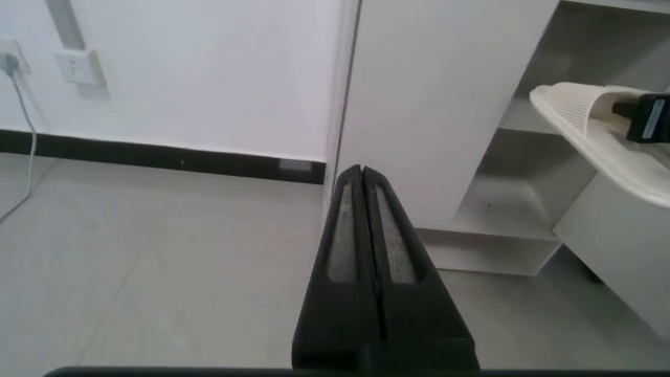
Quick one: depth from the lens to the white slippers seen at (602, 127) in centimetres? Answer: 25.2
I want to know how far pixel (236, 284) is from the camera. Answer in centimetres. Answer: 49.1
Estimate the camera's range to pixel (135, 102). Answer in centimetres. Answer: 55.9
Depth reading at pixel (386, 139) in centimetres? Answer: 38.7
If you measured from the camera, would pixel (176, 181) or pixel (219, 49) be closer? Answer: pixel (219, 49)
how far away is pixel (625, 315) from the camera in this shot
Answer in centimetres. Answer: 53.9
